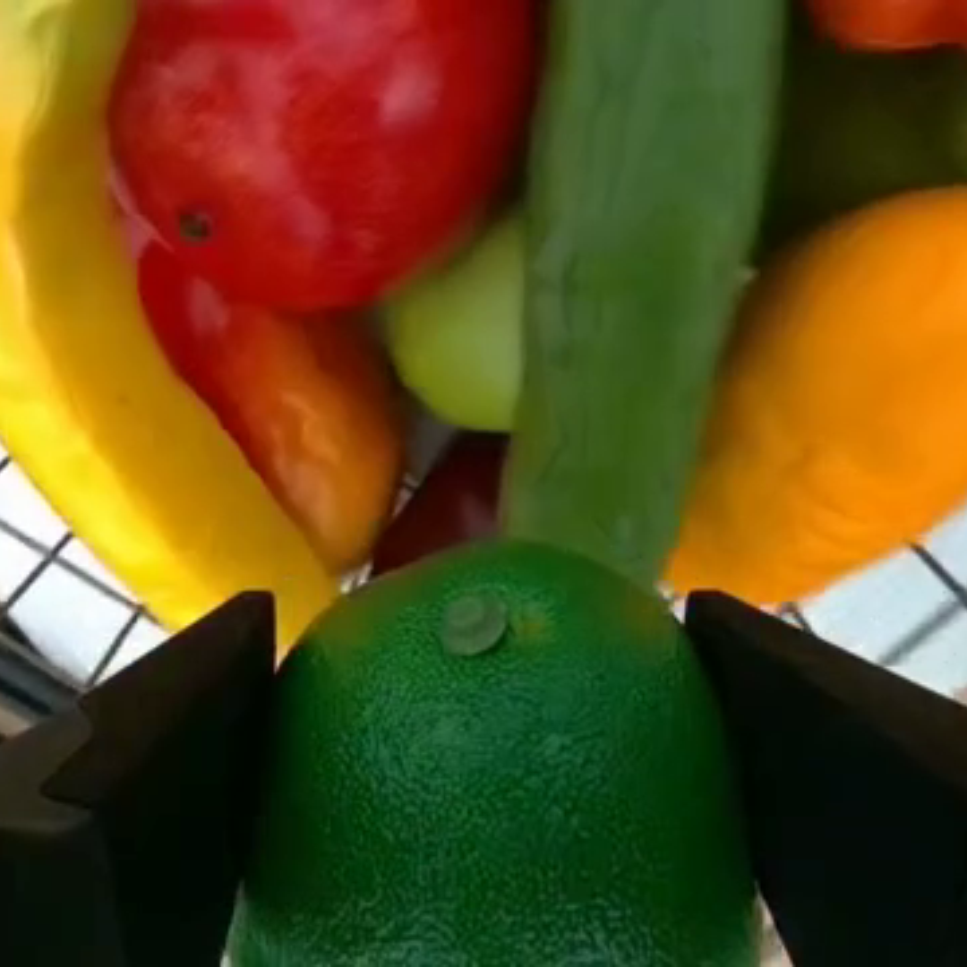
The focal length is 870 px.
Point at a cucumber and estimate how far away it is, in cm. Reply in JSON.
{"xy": [654, 130], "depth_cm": 11.7}
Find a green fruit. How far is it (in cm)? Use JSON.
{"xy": [498, 820], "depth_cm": 7.6}
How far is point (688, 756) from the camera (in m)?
0.084
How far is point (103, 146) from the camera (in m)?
0.129
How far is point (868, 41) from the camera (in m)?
0.115
